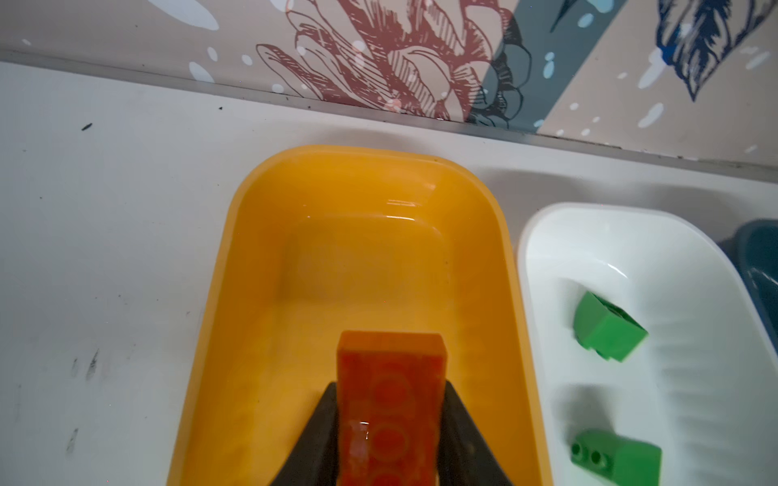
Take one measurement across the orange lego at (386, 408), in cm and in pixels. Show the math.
True size ≈ 2.9 cm
Edges: (338, 408), (441, 408)
Apparent size = 441 − 338 = 103 px
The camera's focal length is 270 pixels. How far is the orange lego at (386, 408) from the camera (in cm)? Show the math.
Depth = focal length × true size / apparent size = 270 × 2.9 / 103 = 7.6 cm
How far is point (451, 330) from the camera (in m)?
0.203
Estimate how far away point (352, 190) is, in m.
0.202
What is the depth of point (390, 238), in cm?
22.1
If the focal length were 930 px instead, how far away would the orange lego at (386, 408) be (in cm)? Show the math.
Depth = focal length × true size / apparent size = 930 × 2.9 / 103 = 26.2 cm
